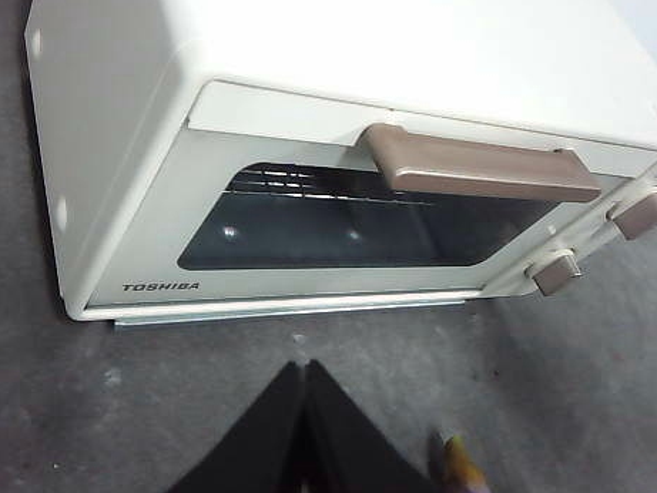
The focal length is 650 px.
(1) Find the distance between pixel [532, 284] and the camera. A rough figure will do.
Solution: 21 inches.
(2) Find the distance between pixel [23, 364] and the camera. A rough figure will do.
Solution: 13 inches.
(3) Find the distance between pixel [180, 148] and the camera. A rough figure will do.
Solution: 9 inches.
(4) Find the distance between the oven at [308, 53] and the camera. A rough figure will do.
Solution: 9 inches.
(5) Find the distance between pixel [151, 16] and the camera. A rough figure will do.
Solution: 9 inches.
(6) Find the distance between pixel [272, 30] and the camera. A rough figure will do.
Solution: 9 inches.
